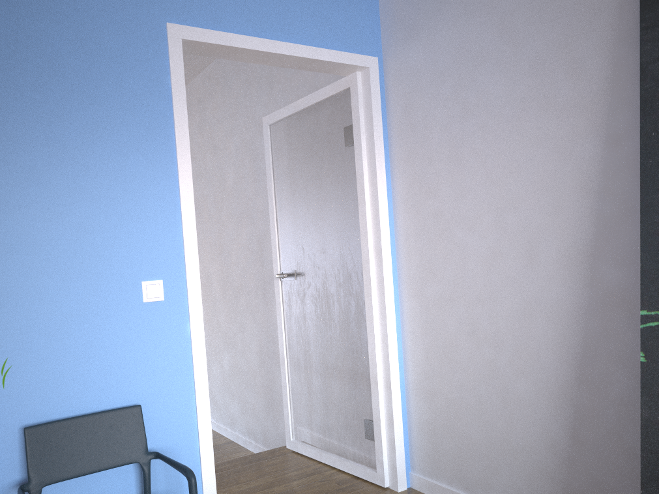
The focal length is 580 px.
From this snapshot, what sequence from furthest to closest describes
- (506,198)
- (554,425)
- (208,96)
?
(208,96), (506,198), (554,425)

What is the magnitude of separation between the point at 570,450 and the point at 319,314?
1.54 metres

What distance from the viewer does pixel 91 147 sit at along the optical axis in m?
2.13

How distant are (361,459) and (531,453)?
104 centimetres

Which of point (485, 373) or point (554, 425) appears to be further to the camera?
point (485, 373)

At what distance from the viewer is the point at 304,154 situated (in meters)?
3.29

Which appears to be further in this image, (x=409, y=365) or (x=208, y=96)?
(x=208, y=96)

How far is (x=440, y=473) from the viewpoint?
2643 mm

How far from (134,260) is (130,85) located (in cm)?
66

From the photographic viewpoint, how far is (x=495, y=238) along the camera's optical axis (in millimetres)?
2328

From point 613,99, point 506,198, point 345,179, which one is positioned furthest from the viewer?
point 345,179

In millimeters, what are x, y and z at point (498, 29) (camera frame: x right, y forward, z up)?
(655, 2280, 837)

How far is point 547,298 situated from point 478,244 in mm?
391

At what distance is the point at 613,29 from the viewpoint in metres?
1.89

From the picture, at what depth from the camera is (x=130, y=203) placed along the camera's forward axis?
2191 mm

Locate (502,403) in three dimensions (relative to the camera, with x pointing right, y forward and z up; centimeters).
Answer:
(71, 232, -64)

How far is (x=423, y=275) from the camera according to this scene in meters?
2.70

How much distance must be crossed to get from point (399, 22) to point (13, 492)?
2.50 meters

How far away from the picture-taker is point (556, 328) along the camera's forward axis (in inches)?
82.6

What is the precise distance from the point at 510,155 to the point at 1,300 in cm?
191

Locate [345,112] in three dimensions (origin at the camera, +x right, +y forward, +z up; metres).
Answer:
(0.08, 2.98, 0.68)

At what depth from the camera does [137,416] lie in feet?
6.87

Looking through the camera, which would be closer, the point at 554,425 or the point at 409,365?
the point at 554,425
